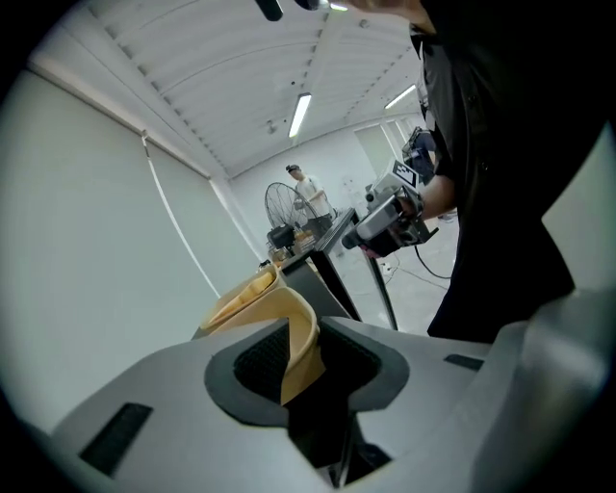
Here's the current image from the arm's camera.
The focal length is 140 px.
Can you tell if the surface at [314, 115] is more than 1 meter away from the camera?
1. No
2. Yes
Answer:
2
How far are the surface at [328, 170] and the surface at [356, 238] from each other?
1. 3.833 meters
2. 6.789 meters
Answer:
1
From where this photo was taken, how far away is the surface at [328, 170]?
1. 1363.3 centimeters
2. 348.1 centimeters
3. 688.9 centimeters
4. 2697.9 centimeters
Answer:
2
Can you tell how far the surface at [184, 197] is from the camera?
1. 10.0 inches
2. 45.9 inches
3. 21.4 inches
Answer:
2
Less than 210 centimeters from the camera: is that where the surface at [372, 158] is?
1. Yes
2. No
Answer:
2
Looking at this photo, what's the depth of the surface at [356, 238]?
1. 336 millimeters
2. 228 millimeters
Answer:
2
